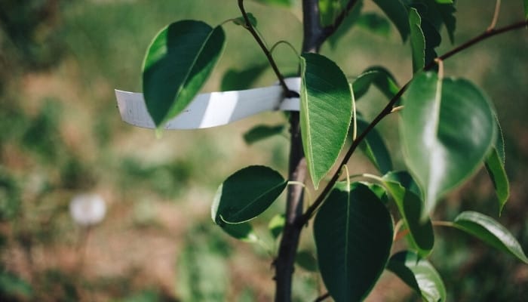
Give me the width of the large green leaf located at column 445, row 133, please. [cm]
=> 4.5
Longest side of the large green leaf located at column 445, row 133 — how long in cm?
=> 6.8
For the white plastic tag and the large green leaf located at column 445, row 133, whose distance to the camera is larger?
=> white plastic tag
